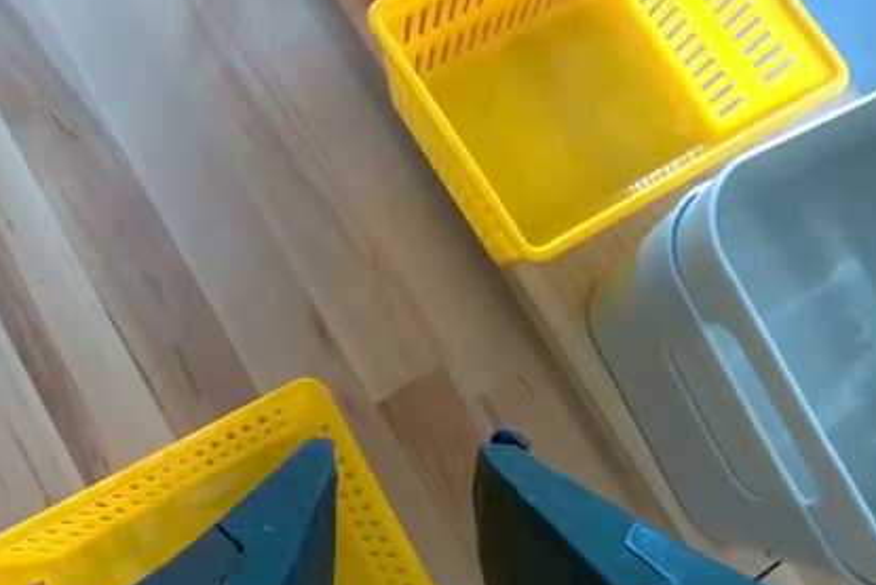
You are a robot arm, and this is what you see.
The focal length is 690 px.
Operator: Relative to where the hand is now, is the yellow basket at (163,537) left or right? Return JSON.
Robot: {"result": "left"}
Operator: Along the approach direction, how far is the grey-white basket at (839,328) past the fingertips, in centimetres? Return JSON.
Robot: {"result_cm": 20}
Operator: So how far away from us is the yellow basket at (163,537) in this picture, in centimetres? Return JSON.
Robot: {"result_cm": 30}
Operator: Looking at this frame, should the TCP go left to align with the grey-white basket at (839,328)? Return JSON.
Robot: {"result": false}
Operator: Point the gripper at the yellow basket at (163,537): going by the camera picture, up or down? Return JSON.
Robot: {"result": "down"}
